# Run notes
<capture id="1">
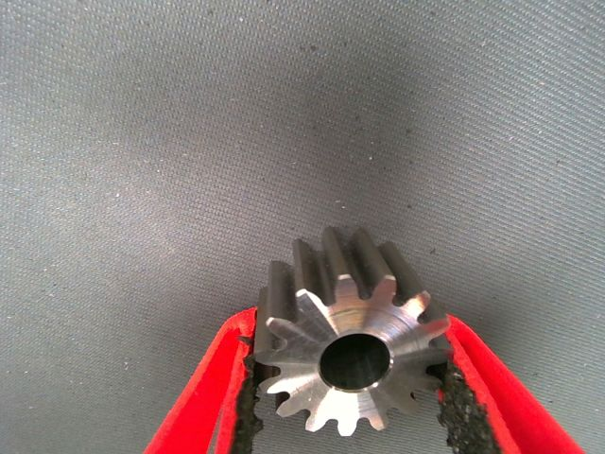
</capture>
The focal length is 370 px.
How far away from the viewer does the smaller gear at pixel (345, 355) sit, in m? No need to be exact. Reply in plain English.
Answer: I'd say 0.08 m.
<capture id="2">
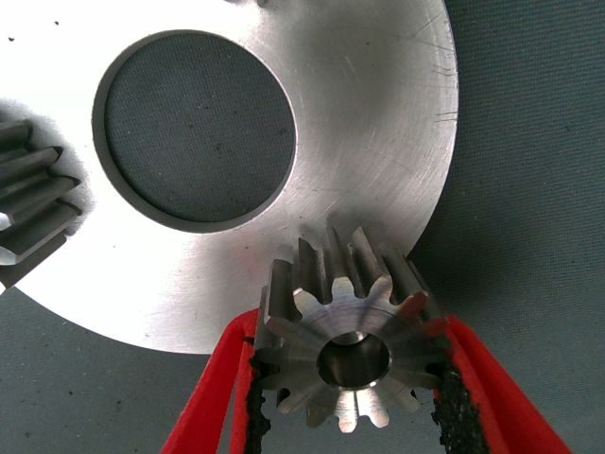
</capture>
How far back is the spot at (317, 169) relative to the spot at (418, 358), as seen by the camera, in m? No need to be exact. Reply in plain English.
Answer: Around 0.02 m, I think.
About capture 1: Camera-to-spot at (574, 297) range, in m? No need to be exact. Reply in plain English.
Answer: 0.11 m.
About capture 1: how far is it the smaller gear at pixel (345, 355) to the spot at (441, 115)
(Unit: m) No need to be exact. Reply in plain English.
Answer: About 0.06 m apart.
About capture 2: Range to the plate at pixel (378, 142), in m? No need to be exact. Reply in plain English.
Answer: That's 0.10 m.
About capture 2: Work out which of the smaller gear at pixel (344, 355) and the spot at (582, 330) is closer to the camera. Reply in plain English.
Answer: The smaller gear at pixel (344, 355), I think.
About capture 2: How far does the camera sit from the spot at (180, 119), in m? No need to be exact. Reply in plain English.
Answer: Approximately 0.10 m.
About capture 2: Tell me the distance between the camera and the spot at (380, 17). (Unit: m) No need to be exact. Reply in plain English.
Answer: Its depth is about 0.09 m.
